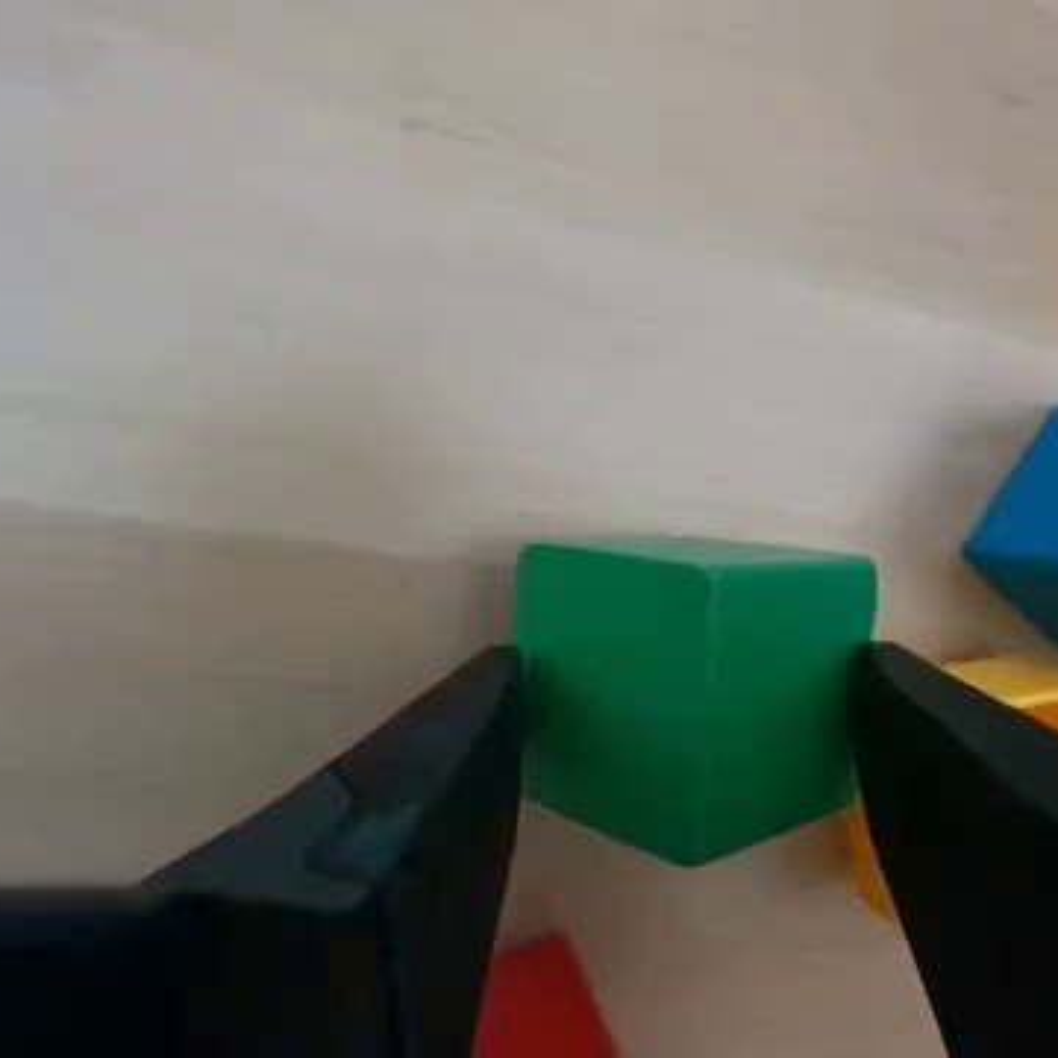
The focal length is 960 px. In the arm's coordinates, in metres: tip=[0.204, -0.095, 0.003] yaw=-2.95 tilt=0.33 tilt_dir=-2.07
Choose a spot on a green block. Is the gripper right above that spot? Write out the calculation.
Green block: pixel (695, 683)
Going straight down, the gripper lands at: (707, 693)
Error right in the image ≈ -0.006 m
Error up in the image ≈ 0.006 m
Image right, in the arm's axes = (cos(yaw), sin(yaw)) = (cos(-2.95), sin(-2.95)) = (-0.982, -0.190)
Image up, in the arm's axes = (-sin(yaw), cos(yaw)) = (0.190, -0.982)
Move = error right * image right + error up * image up = -0.006 * (-0.982, -0.190) + 0.006 * (0.190, -0.982) = (0.007, -0.005) m
Goal = tip + move = (0.204, -0.095) + (0.007, -0.005) = (0.211, -0.100) m
Length of the move = sqrt(0.007^2 + (-0.005)^2) = 0.009 m
Lined up (within 0.02 m)? 0.009 < 0.02, so yes
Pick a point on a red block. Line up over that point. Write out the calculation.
Red block: pixel (539, 1009)
Going straight down, the gripper lands at: (707, 693)
Error right in the image ≈ -0.018 m
Error up in the image ≈ -0.040 m
Image right, in the arm's axes = (cos(yaw), sin(yaw)) = (cos(-2.95), sin(-2.95)) = (-0.982, -0.190)
Image up, in the arm's axes = (-sin(yaw), cos(yaw)) = (0.190, -0.982)
Move = error right * image right + error up * image up = -0.018 * (-0.982, -0.190) + (-0.040) * (0.190, -0.982) = (0.010, 0.043) m
Goal = tip + move = (0.204, -0.095) + (0.010, 0.043) = (0.214, -0.052) m
Length of the move = sqrt(0.010^2 + 0.043^2) = 0.044 m
Lined up to begin with (within 0.02 m)? 0.044 >= 0.02, so no
